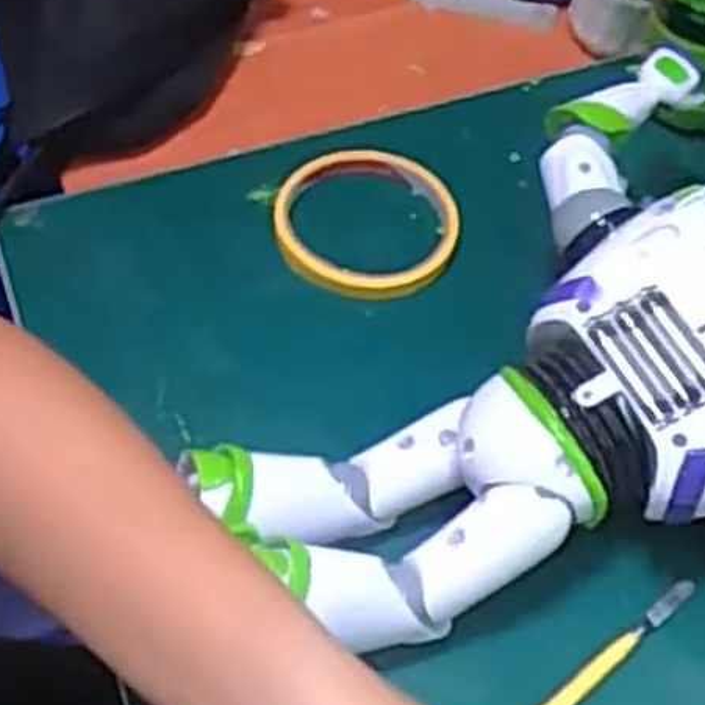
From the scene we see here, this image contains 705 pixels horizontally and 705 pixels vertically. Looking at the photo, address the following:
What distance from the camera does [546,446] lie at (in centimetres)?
44.1

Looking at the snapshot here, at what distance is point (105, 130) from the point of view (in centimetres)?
59.7

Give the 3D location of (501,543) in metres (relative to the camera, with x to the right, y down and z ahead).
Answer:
(0.055, 0.071, 0.443)

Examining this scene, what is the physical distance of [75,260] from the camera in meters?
0.560

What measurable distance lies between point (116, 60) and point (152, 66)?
21 millimetres

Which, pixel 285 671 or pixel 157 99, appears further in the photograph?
pixel 157 99

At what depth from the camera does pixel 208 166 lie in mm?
594

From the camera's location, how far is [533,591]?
47.9 cm

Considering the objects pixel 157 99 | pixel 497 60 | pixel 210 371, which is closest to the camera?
pixel 210 371

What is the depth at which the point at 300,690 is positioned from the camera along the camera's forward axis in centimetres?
29.7

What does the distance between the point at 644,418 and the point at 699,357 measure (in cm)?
3.2

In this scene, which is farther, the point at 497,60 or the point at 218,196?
the point at 497,60

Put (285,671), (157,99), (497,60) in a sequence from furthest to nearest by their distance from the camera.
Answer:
(497,60) → (157,99) → (285,671)

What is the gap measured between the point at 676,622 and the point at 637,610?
1.5 centimetres

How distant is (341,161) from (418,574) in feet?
0.761

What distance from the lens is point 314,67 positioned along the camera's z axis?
677 mm

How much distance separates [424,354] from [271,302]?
0.253ft

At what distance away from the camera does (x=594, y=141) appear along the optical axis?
509 millimetres

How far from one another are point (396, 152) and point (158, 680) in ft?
1.120

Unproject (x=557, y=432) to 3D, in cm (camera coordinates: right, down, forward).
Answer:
(7.7, 3.0, 44.4)

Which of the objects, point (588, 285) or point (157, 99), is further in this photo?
point (157, 99)

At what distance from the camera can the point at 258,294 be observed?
1.823 feet

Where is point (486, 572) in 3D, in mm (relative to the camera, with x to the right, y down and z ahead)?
(50, 82, 444)
